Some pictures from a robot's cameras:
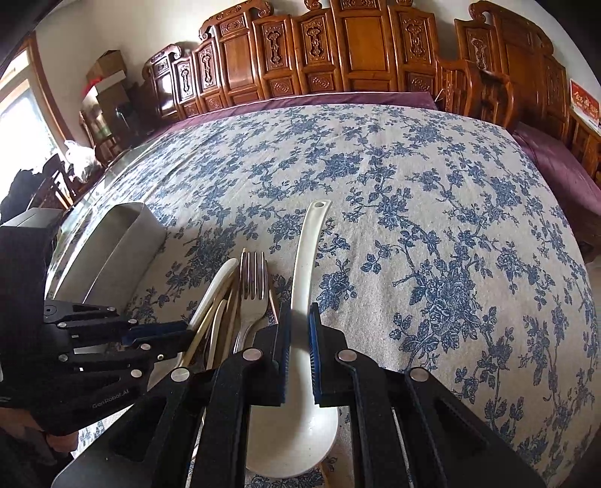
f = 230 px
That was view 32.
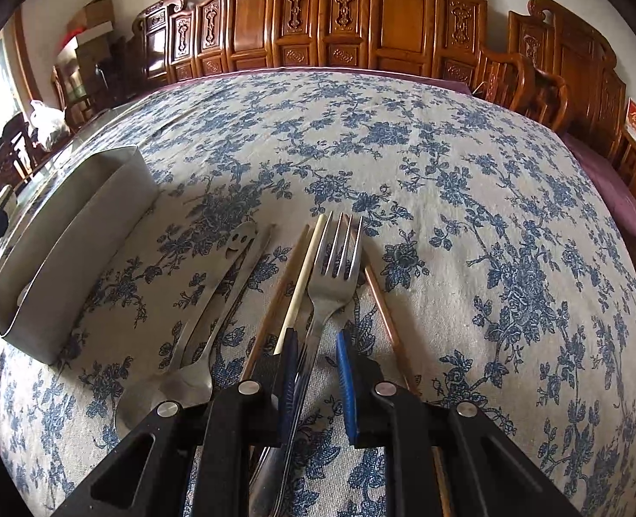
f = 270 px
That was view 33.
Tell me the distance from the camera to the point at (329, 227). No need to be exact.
18 cm.
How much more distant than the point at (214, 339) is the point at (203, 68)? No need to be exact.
95 cm.
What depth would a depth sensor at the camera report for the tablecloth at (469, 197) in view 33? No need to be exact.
20 cm.
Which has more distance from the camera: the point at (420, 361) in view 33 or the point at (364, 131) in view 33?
The point at (364, 131) in view 33.
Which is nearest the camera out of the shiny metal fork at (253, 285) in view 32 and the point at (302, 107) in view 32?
The shiny metal fork at (253, 285) in view 32.
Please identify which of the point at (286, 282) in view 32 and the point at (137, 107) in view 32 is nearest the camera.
The point at (286, 282) in view 32.
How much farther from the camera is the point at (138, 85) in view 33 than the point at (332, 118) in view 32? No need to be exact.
80 cm.
